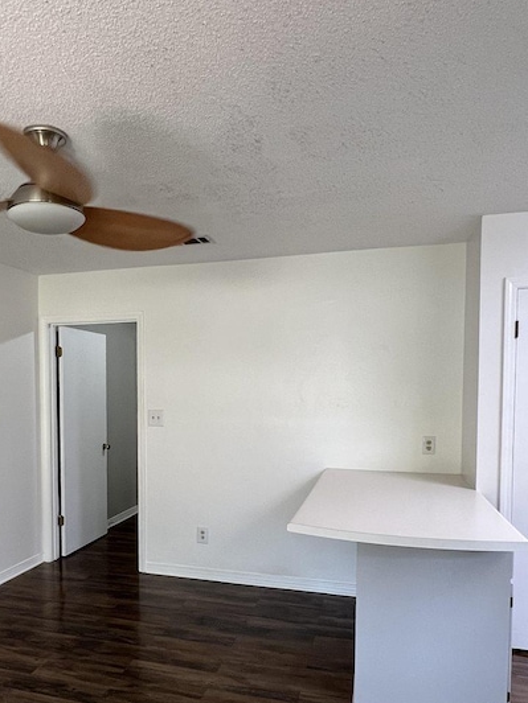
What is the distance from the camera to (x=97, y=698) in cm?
220

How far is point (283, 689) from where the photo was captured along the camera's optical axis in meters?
2.38

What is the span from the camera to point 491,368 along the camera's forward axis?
3.04 m

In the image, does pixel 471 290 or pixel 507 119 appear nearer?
pixel 507 119

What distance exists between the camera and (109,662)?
2523 millimetres

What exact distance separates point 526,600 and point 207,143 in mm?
2802

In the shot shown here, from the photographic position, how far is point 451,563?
2.19 m

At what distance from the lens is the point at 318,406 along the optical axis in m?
3.71

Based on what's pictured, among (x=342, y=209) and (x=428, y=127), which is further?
(x=342, y=209)

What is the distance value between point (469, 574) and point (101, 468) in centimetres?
345

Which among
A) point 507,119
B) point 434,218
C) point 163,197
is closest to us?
point 507,119

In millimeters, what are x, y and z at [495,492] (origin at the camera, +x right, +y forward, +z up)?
(1240, 2977, -783)

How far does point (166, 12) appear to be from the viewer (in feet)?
4.50

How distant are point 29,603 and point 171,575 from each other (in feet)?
3.46

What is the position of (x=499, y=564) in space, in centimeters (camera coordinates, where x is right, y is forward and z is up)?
(94, 217, -87)

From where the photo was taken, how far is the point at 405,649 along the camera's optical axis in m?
2.20

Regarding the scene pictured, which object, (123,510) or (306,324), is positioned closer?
(306,324)

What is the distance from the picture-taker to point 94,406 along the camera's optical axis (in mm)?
4628

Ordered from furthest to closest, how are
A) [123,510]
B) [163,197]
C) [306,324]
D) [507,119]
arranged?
[123,510], [306,324], [163,197], [507,119]

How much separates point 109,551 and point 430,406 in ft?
9.54

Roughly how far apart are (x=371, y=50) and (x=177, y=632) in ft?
9.50

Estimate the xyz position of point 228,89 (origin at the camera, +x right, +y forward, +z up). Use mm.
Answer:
(-120, 1724, 780)

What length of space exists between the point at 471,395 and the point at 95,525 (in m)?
3.36
